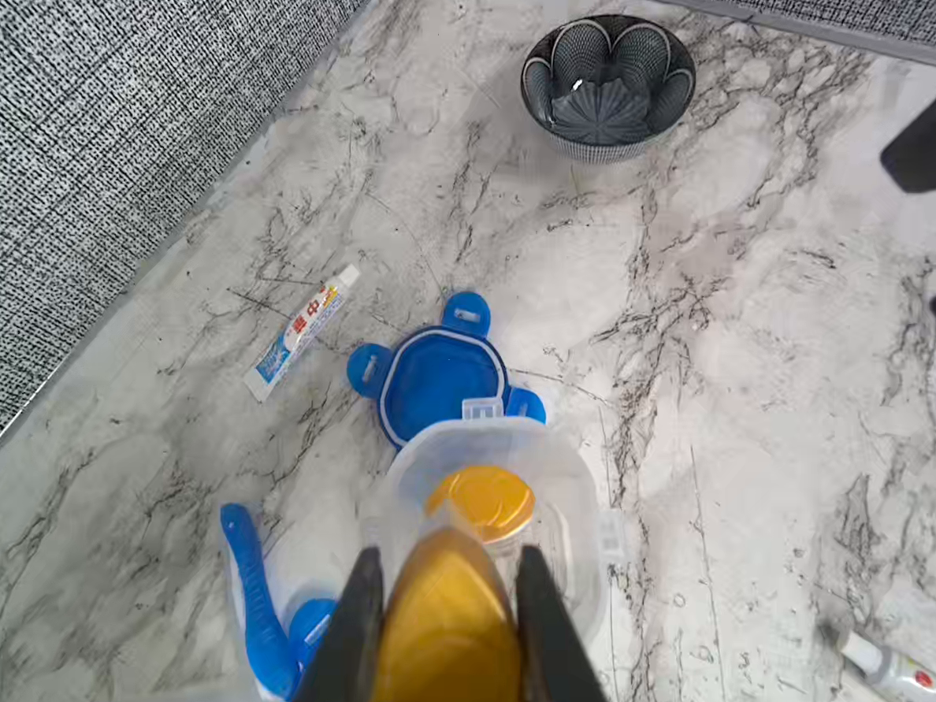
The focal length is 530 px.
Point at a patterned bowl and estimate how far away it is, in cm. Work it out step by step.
Position in the image: (610, 73)
Endpoints: (565, 25), (654, 142)
Size in pixels = √((654 − 565)² + (142 − 25)²) = 147 px
Physical size ≈ 10.2 cm
Depth = focal length × physical size / size in pixels = 530 × 10.2 / 147 = 36.8 cm
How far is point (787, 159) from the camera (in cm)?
37.0
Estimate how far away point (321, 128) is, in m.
0.46
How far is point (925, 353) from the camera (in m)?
0.30
